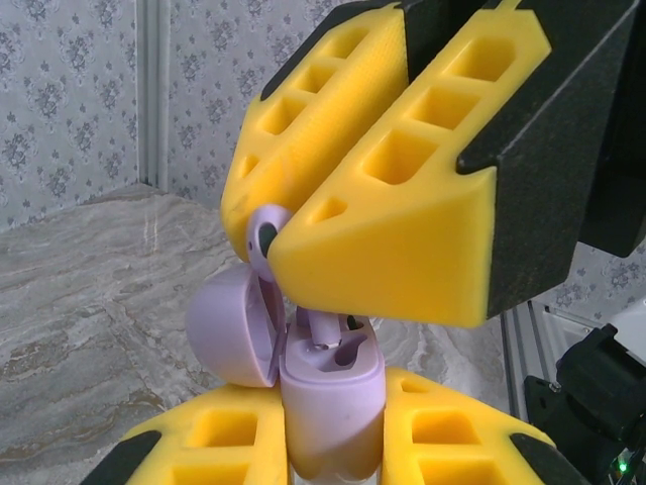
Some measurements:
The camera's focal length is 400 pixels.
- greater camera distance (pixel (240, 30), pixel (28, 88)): pixel (240, 30)
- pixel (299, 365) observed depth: 74 millimeters
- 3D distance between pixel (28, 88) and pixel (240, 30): 330 millimeters
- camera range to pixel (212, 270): 578 millimeters
